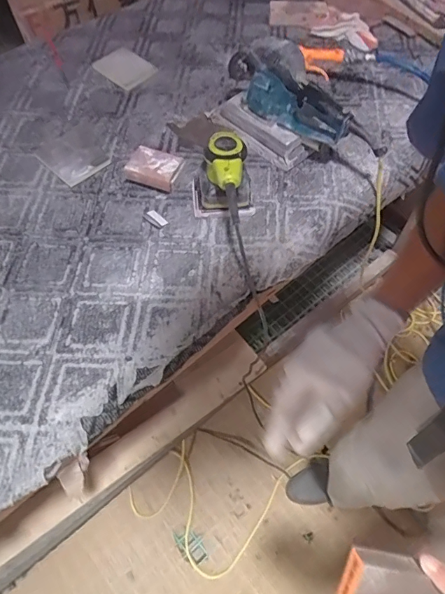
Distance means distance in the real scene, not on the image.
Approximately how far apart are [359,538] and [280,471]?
10.95 inches

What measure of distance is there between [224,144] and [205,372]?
0.77 metres

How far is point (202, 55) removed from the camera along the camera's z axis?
1098 millimetres

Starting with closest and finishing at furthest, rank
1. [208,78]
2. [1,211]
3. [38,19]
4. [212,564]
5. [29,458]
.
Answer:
[29,458] → [1,211] → [208,78] → [212,564] → [38,19]

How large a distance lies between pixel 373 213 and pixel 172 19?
0.79 meters

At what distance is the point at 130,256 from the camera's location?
772mm

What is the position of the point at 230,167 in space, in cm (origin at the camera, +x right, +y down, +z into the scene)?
(1.3, -21.3, 70.9)

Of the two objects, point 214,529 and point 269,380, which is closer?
point 214,529

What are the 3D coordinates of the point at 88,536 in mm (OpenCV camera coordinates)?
(-383, 682, 1228)

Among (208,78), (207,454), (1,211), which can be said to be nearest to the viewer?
(1,211)

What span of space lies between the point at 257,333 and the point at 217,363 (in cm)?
29.5

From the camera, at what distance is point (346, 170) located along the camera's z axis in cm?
88.7

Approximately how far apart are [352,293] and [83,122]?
38.83 inches

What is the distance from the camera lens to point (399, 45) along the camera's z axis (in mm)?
1156

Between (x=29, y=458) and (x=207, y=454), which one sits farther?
(x=207, y=454)

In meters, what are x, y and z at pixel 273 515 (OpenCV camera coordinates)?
(0.150, 0.638, 1.255)

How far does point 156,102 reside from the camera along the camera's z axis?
99.9cm

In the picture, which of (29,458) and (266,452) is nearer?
(29,458)

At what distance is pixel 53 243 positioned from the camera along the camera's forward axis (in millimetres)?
786

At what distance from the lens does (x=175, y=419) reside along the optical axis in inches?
48.93

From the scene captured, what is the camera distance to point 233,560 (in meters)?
1.20

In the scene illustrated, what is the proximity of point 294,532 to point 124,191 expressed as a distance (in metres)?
1.05

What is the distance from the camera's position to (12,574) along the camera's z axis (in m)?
1.06
